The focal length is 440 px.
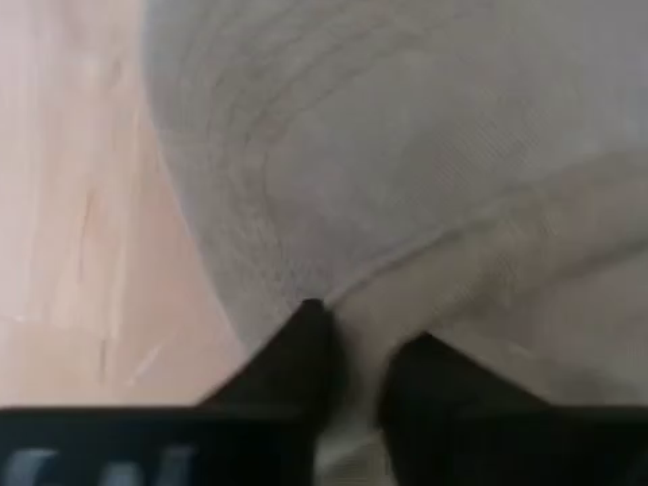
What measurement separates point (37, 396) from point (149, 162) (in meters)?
0.095

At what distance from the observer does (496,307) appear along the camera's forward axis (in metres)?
0.104

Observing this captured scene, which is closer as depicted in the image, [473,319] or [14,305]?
[473,319]

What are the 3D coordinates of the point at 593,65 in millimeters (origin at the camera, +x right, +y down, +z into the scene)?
(63, -42, 105)

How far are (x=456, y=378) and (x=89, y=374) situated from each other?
0.131m

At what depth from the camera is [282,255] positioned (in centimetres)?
11.9

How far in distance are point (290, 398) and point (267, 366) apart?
11 mm

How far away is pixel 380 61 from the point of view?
108 millimetres

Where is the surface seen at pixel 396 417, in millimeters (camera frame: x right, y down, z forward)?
(13, 32, 79)

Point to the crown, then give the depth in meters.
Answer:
(359, 317), 0.095 meters

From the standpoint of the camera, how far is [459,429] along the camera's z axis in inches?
2.15

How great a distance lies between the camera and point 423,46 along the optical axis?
106 mm

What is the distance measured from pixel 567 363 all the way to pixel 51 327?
154 millimetres

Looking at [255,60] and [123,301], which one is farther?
[123,301]

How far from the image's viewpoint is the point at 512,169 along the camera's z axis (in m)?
0.107

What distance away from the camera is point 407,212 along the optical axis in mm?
110

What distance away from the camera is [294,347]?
78 mm
